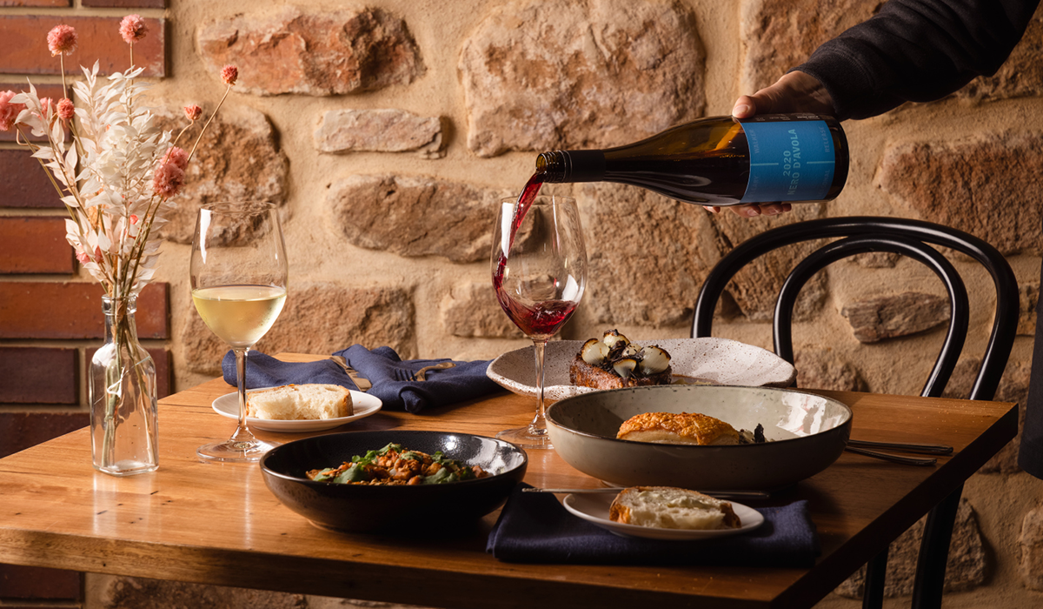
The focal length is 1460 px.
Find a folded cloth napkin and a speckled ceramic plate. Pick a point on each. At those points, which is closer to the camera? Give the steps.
Folded cloth napkin: at (601, 546), depth ≈ 96.5 cm
Speckled ceramic plate: at (682, 362), depth ≈ 155.1 cm
Depths: 96.5 < 155.1
Answer: folded cloth napkin
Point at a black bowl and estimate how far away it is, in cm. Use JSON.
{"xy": [392, 498], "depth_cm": 98.6}
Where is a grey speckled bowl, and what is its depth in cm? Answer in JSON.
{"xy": [693, 465], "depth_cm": 104.1}
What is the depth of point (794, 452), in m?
1.05
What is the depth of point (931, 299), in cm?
190.8
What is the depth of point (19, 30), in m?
2.01
